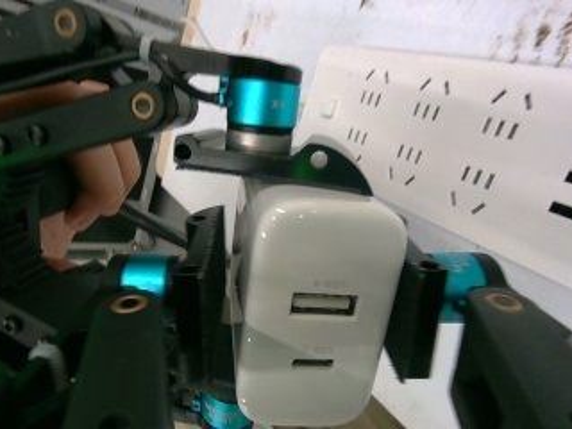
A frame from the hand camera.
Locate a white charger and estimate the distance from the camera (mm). (315, 302), 60 millimetres
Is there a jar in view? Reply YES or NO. NO
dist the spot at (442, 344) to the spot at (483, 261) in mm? Taking depth into account, the spot at (442, 344) and the spot at (483, 261) are 166 millimetres apart.
